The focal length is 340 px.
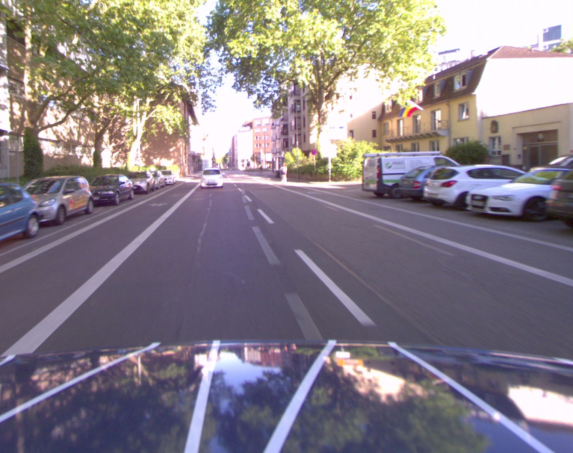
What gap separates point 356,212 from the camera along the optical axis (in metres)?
12.7

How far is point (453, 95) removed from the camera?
36.2m

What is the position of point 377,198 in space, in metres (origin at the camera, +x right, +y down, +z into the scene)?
(4.22, -1.47, 17.98)

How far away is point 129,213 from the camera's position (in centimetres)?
1218

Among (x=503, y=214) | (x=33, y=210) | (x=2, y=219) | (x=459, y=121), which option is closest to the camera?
(x=2, y=219)

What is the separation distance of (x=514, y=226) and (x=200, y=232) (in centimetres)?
818

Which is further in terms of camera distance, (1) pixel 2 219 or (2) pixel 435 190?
(2) pixel 435 190

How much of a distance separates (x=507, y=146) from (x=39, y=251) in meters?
34.9

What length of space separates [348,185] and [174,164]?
77.0 feet

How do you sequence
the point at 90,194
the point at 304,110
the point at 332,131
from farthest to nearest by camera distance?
1. the point at 304,110
2. the point at 332,131
3. the point at 90,194

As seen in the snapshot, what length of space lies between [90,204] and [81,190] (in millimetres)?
722

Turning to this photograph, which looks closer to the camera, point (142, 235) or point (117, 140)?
point (142, 235)

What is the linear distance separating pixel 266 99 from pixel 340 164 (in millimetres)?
20543

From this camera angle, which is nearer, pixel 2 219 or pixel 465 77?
pixel 2 219

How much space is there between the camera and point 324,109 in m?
34.4

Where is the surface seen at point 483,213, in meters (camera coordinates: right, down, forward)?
(5.38, -0.50, 11.18)

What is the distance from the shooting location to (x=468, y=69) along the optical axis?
116 ft

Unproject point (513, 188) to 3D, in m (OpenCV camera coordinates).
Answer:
(6.17, -1.20, 11.10)

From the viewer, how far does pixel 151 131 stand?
41.1 metres

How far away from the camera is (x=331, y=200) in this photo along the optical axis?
1674cm

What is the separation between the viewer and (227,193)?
781 inches

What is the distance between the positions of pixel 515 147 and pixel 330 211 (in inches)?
1010

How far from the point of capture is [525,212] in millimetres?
10324
